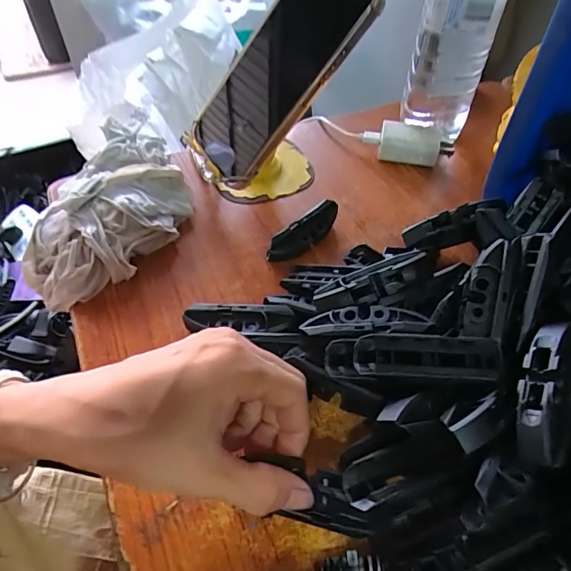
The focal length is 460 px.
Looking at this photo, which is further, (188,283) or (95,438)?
(188,283)

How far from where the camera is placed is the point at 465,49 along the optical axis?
38.9 centimetres

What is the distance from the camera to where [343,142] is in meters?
0.444

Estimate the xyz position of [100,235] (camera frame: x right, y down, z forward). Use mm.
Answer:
(-131, -36, 324)

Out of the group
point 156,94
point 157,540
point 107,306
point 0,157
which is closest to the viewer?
point 157,540

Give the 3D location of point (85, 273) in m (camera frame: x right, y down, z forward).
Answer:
(-0.138, -0.008, 0.314)

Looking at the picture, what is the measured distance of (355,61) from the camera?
3.536 ft

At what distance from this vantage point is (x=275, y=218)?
38.1 cm

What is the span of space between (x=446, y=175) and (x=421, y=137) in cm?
4.4

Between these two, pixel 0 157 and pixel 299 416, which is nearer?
pixel 299 416

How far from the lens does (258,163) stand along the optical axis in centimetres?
34.7

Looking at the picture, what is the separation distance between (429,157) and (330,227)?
0.139m

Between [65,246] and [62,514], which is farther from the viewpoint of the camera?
[62,514]

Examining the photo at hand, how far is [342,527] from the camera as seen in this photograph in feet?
0.690

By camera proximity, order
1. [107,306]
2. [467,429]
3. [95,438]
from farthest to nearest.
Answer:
1. [107,306]
2. [467,429]
3. [95,438]

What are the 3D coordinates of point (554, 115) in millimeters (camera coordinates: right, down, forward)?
(183, -115, 309)

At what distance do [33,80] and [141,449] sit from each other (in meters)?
2.033

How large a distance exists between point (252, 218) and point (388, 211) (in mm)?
115

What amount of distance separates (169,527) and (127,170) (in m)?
0.256

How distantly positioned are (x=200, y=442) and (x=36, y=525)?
298mm

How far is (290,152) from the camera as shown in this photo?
0.438 m

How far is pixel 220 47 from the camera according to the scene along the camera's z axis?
0.743 m

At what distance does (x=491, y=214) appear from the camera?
10.84 inches
